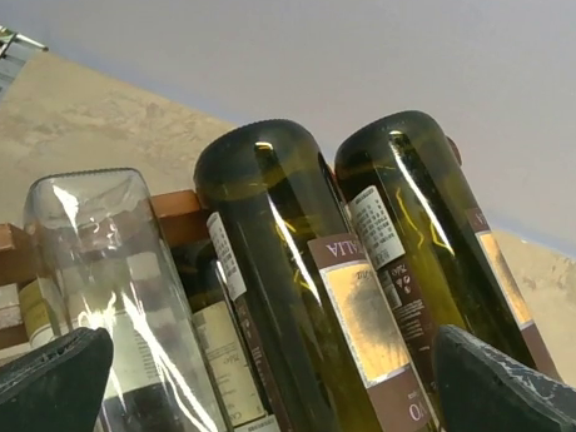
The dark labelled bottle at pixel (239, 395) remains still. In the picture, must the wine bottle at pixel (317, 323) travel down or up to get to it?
down
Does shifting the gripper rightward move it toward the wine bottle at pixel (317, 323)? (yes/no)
yes
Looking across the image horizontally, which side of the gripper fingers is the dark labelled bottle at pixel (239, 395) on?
left
